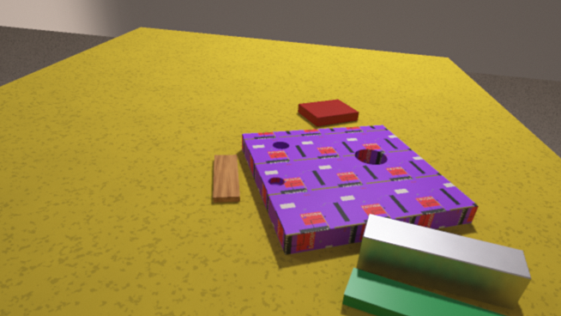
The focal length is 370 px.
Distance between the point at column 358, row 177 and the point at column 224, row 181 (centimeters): 15
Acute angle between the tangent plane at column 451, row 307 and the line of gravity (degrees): 90
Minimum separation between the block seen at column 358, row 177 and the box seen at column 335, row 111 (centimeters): 5
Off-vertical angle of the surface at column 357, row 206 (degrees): 90
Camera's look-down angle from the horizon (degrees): 28
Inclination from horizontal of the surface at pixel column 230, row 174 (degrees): 0
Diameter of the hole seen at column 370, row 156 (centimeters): 4
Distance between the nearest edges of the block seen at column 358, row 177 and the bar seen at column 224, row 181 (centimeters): 1
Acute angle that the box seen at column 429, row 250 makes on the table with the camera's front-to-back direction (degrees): 72
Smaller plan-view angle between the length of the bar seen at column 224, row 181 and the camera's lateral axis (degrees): 83
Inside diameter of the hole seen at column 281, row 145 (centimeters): 2
